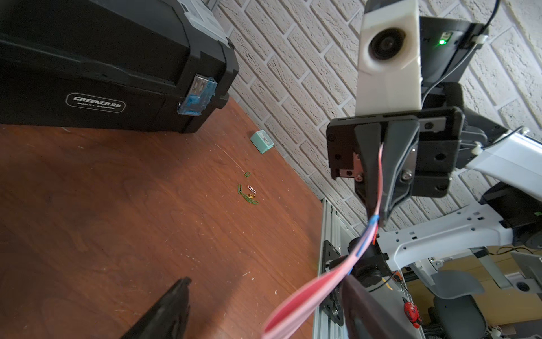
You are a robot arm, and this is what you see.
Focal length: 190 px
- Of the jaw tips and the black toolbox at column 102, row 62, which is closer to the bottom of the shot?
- The jaw tips are nearer the bottom of the shot than the black toolbox at column 102, row 62.
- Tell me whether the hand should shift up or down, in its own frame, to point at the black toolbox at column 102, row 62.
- Move the gripper up.
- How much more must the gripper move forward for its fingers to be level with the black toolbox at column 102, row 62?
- 18 centimetres along the approach axis.
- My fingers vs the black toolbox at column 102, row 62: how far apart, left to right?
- It comes to 18 centimetres left.
